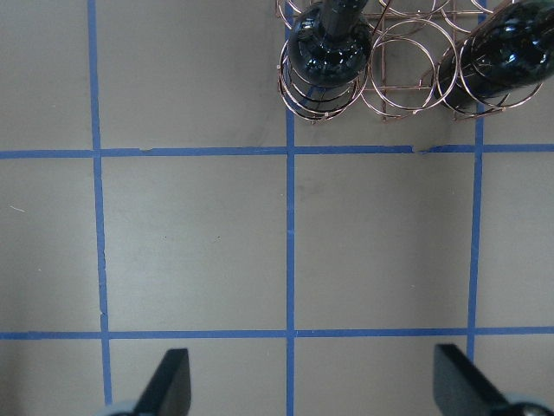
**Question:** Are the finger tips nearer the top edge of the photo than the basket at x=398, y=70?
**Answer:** Nope.

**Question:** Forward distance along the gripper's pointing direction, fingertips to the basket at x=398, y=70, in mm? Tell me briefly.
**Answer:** 365 millimetres or so.

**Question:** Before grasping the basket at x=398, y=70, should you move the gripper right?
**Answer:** yep

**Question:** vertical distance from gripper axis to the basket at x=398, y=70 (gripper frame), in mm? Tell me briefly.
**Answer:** It's 190 millimetres up.

